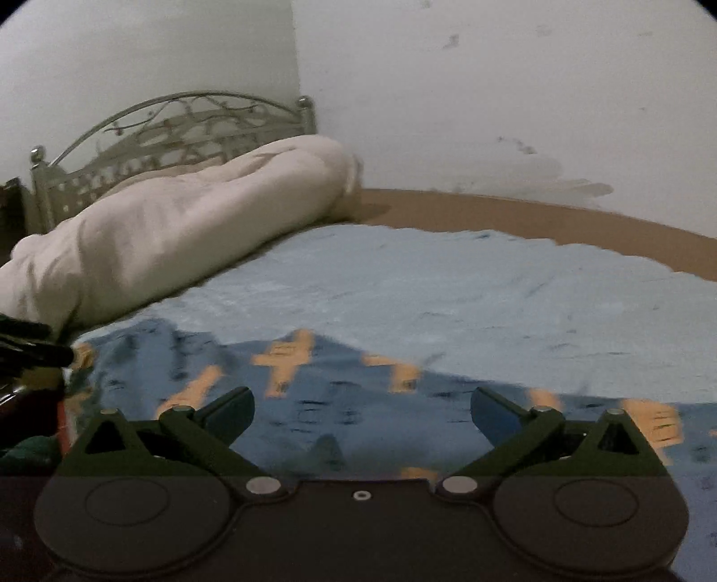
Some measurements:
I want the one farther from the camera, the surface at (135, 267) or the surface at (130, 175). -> The surface at (130, 175)
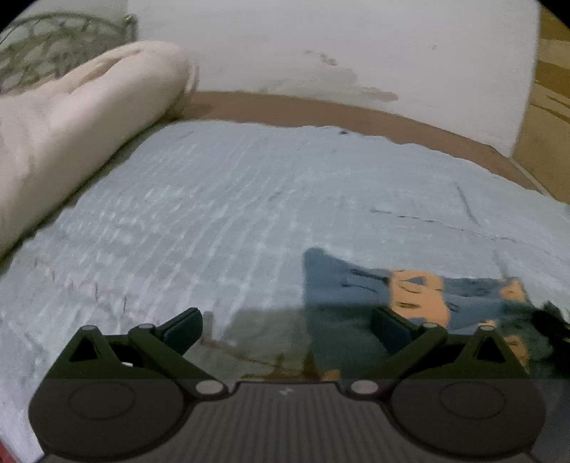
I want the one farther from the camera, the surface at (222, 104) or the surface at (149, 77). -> The surface at (222, 104)
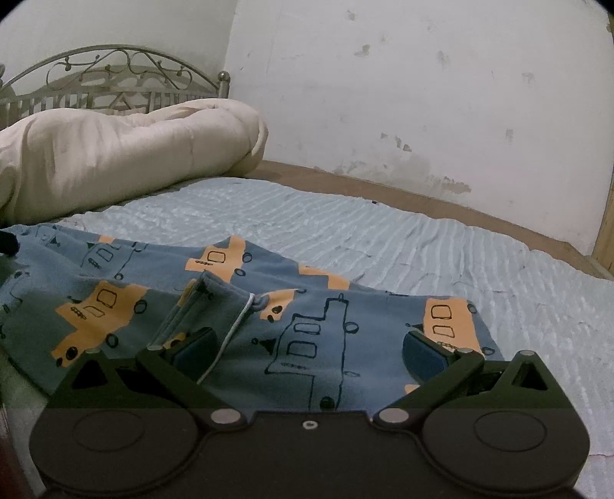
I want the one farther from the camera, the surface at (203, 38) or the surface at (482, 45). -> The surface at (203, 38)
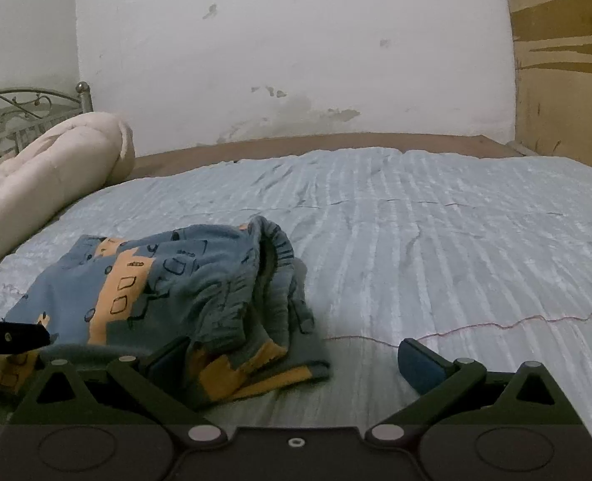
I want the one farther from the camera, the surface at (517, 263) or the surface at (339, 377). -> The surface at (517, 263)
